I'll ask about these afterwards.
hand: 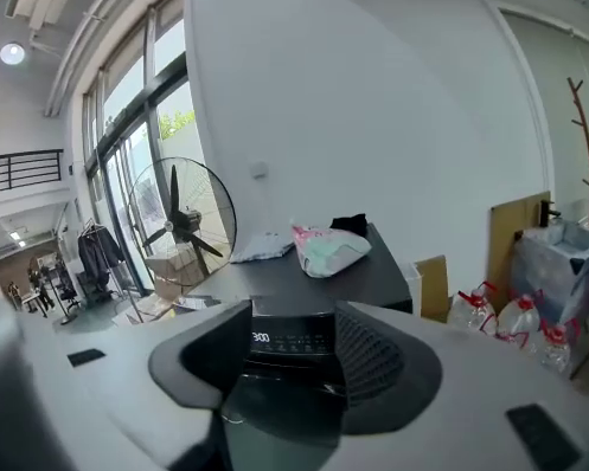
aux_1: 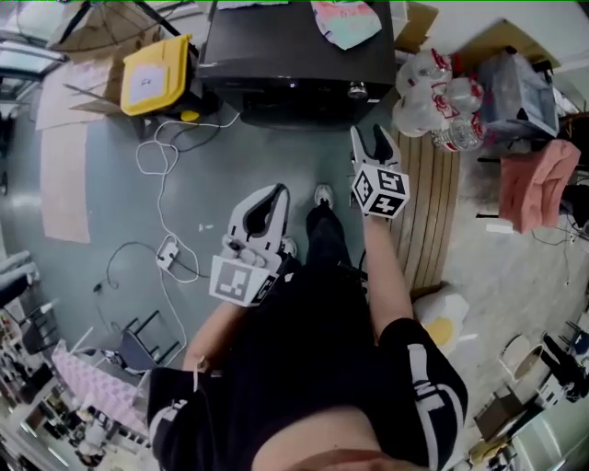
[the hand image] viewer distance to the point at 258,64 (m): 1.00
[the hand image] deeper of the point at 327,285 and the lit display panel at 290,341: point at 327,285
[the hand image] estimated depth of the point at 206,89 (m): 1.16
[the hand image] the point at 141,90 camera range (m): 1.64
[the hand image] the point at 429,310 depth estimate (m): 1.04
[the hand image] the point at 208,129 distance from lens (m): 1.27
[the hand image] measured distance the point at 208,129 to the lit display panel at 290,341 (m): 1.61
